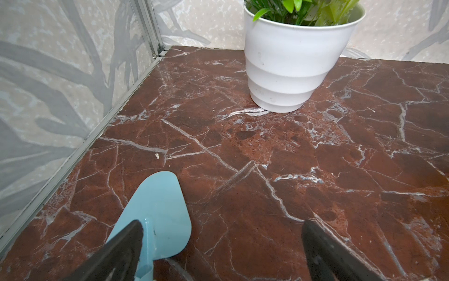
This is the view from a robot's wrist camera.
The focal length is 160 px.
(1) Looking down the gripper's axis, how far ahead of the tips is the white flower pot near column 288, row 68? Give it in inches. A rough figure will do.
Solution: Moving straight along its axis, the tool tip reaches the level of the white flower pot near column 288, row 68 after 5 in.
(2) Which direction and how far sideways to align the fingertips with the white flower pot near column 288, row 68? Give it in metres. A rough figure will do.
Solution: Measured left/right from the fingertips, the white flower pot near column 288, row 68 sits 0.07 m right.
